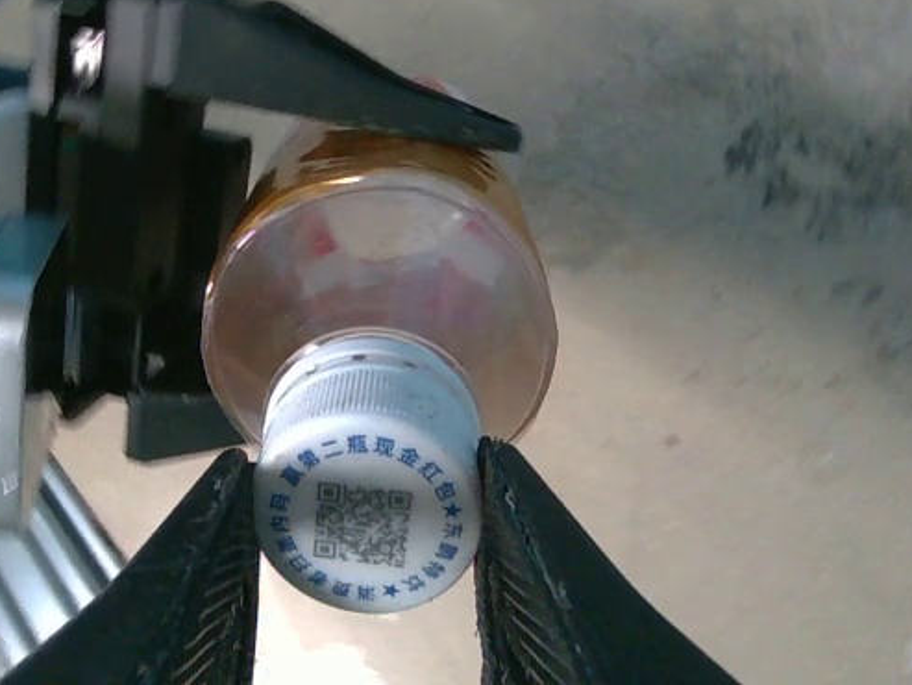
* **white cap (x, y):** (369,524)
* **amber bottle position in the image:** (387,269)
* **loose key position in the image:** not visible
